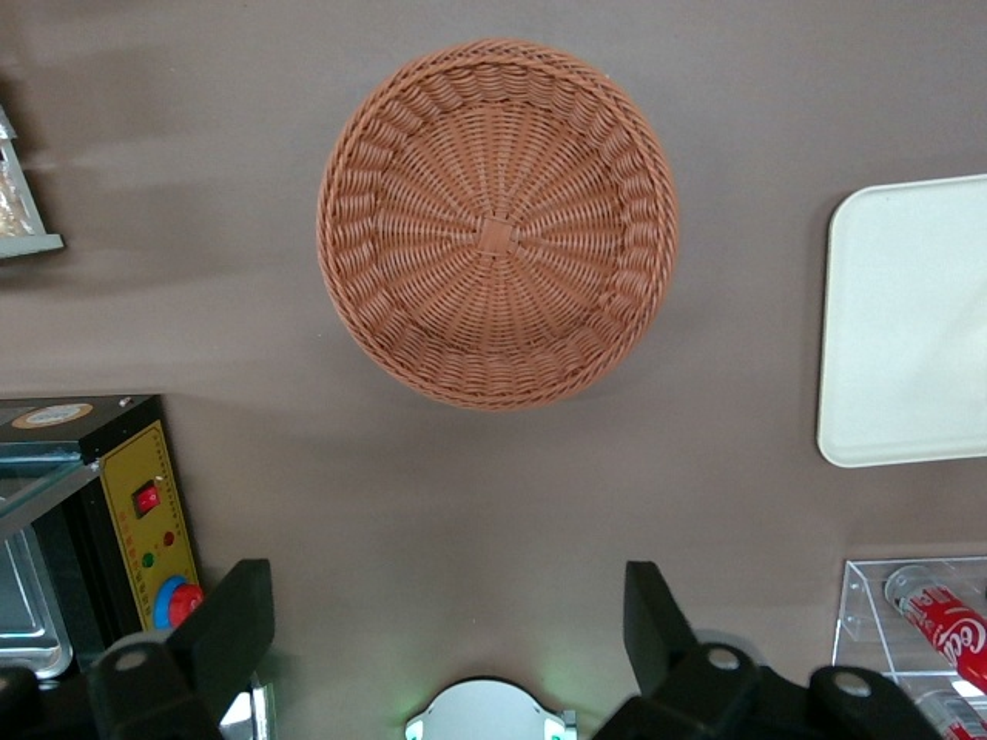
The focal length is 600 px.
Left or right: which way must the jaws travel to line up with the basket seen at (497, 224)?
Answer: right
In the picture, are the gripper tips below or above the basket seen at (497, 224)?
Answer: below
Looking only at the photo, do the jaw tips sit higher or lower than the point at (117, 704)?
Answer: higher
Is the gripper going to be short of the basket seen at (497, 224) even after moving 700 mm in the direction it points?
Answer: no
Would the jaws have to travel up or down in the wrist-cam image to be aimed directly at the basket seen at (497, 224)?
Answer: up
